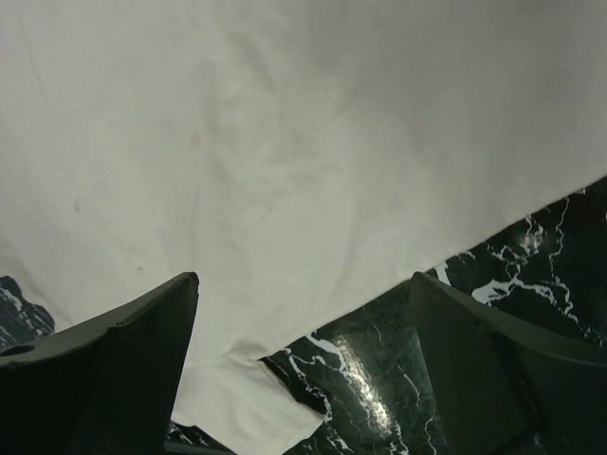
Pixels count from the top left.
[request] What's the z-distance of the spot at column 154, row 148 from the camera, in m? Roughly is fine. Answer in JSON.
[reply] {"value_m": 0.27}
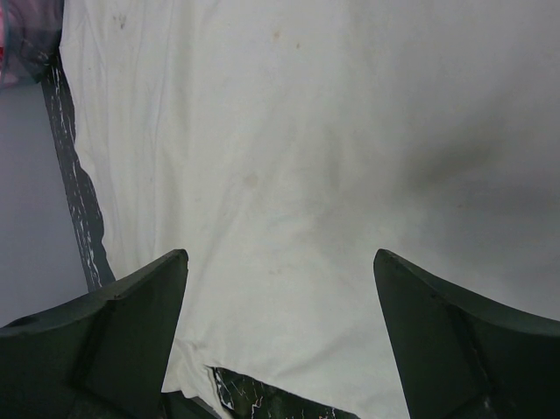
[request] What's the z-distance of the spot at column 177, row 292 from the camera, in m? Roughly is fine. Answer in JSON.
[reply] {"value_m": 0.14}
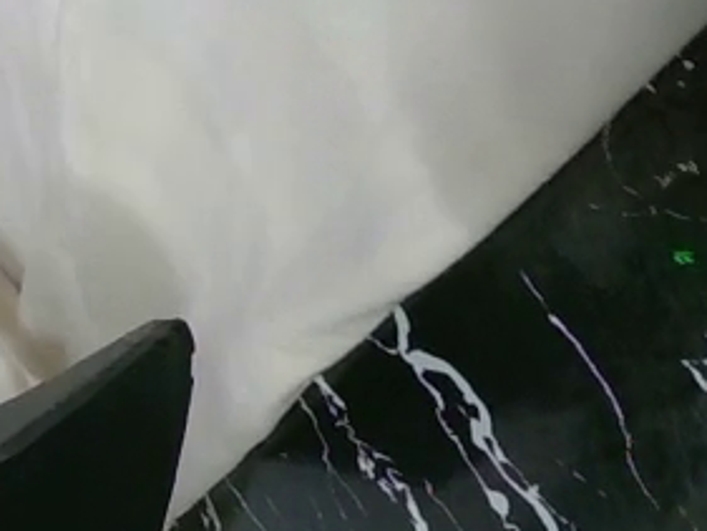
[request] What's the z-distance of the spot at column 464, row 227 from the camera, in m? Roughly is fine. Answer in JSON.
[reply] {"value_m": 0.19}
